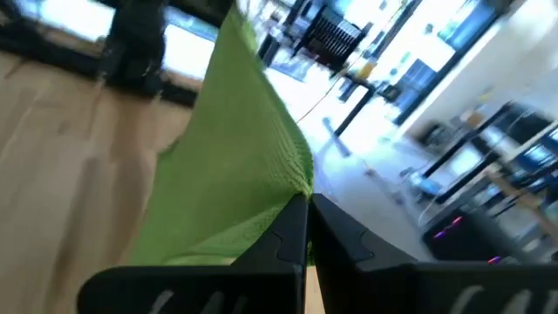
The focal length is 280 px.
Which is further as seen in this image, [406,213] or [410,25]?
[410,25]

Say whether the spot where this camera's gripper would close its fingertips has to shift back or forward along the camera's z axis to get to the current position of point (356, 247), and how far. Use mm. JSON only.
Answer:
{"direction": "back", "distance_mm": 45}

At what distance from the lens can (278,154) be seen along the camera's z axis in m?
0.121

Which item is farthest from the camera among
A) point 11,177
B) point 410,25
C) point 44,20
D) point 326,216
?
point 410,25

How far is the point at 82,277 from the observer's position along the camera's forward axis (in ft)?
1.010

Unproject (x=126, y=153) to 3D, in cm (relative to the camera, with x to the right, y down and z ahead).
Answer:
(-26.2, -0.9, 47.6)

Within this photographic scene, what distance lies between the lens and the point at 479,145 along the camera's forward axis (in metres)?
3.362

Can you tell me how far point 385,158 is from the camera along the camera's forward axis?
4.362m

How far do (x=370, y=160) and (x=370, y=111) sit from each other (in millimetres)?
1555

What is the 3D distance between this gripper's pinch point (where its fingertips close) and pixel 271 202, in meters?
0.019

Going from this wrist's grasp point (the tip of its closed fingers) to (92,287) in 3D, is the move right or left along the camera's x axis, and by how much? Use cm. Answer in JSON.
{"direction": "left", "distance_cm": 3.4}

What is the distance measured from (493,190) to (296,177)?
3.924m

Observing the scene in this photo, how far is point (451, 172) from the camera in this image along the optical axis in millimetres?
4535

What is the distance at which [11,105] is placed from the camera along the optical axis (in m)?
0.422

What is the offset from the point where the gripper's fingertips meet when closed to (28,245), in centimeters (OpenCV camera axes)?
(-28.6, 7.6, 19.5)

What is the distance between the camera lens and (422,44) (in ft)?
14.410

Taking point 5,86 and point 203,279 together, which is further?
point 5,86

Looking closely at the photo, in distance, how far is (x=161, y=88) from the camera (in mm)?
648

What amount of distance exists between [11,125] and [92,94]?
0.526 feet

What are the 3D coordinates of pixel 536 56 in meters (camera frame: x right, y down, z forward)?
(3.691, -1.477, 4.047)

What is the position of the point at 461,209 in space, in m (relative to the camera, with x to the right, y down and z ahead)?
(1.859, 0.530, 2.889)

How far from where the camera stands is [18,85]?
1.503 ft

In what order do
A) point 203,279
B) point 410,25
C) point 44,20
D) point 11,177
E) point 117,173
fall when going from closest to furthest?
point 203,279 < point 11,177 < point 117,173 < point 44,20 < point 410,25

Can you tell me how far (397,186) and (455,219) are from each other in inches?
37.38

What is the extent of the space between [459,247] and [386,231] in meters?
0.758

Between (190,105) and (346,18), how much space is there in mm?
2070
